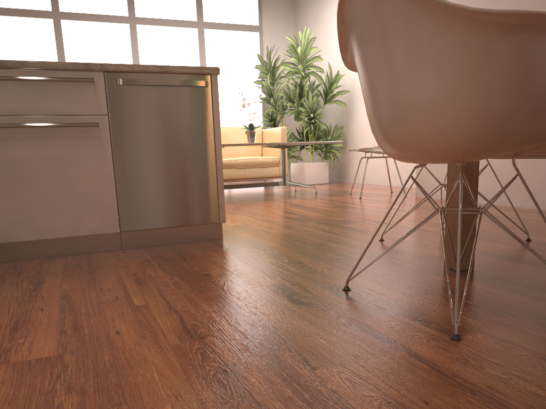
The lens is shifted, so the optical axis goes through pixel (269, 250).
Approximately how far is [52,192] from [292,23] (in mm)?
6741

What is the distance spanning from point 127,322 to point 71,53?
655cm

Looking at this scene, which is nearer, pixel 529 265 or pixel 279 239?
pixel 529 265

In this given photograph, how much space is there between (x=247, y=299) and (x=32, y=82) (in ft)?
4.87

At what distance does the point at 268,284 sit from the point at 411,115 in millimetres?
757

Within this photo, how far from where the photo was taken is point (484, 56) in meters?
1.03

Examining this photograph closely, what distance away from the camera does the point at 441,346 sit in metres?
1.09

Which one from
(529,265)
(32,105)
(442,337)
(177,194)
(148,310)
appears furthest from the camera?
(177,194)

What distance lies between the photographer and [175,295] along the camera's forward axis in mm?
1568

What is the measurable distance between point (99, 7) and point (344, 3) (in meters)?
6.67

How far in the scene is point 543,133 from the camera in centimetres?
117

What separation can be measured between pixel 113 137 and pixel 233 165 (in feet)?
12.1

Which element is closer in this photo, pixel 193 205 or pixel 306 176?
pixel 193 205

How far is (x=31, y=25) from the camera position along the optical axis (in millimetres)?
6406

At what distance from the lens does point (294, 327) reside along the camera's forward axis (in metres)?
1.24

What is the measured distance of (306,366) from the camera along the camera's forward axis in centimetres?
101

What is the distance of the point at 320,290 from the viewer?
1564mm

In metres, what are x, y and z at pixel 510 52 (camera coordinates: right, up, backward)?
(0.53, 0.43, -1.03)

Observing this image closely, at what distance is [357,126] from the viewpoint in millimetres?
6498

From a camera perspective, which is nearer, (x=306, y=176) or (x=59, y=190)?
(x=59, y=190)

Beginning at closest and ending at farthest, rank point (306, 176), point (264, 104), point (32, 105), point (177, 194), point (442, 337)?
1. point (442, 337)
2. point (32, 105)
3. point (177, 194)
4. point (306, 176)
5. point (264, 104)

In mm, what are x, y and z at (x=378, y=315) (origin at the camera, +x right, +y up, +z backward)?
(303, -182, -1307)

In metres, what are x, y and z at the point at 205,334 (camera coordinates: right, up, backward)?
(-0.17, -0.22, -1.22)
